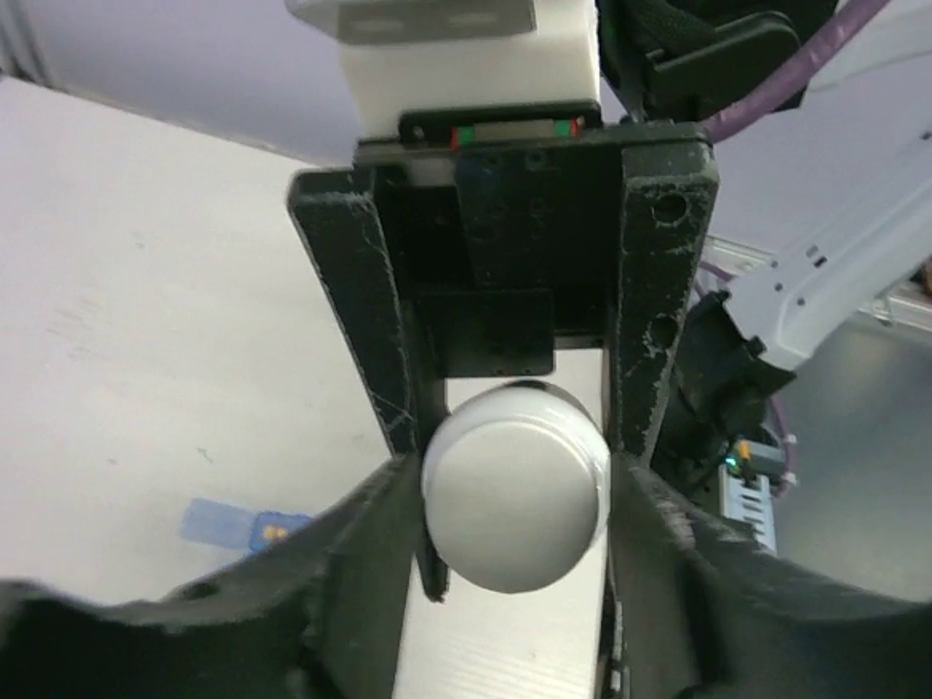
**Find the distance between the white cap and the camera. (Unit: millimeters) No need to be exact. Answer in JSON.**
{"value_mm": 138}

